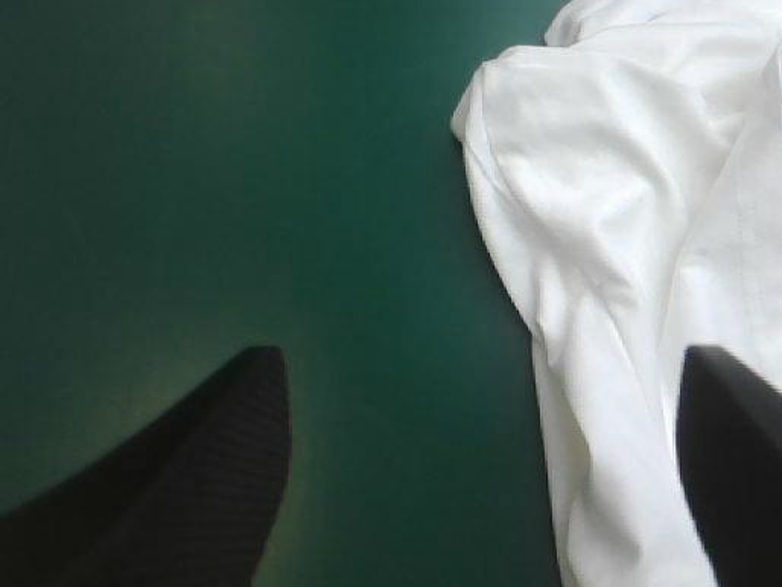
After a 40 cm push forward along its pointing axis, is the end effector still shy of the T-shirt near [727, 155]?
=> No
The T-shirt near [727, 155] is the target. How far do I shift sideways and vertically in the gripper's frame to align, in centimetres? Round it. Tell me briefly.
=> Go 11 cm to the right and 3 cm down.
